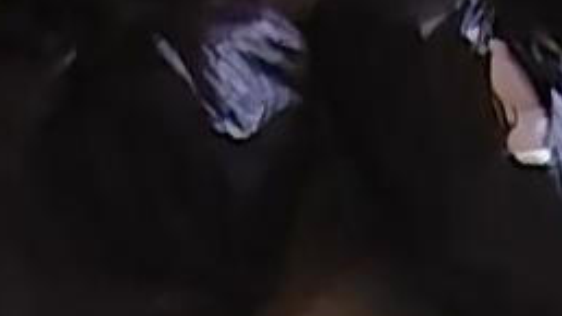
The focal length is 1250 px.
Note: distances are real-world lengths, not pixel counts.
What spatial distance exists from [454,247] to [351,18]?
0.731 feet

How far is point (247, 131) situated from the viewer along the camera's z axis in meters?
0.993

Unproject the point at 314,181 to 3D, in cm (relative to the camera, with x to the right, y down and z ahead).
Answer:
(3.1, 2.2, 117.2)

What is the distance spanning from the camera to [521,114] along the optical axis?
1076 mm

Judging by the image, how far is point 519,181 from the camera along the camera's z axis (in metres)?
1.058

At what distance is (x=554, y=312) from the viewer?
1.108 meters

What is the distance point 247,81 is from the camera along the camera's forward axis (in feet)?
3.310

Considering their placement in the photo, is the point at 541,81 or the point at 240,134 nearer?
the point at 240,134

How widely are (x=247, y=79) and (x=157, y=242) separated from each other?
0.498 feet

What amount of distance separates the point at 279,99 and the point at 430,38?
0.553 feet

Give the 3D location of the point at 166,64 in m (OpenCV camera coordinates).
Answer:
(-0.080, -0.065, 0.869)

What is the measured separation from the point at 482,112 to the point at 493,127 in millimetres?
19

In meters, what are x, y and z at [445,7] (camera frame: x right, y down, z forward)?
(0.145, -0.133, 1.127)

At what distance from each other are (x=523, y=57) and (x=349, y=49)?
0.517 feet

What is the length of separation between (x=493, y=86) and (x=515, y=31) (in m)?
0.056

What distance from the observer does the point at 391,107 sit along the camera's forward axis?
3.742ft

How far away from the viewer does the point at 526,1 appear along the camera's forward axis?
3.631 feet

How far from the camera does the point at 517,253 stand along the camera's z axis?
106.9 centimetres

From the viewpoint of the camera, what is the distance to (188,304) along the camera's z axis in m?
0.997
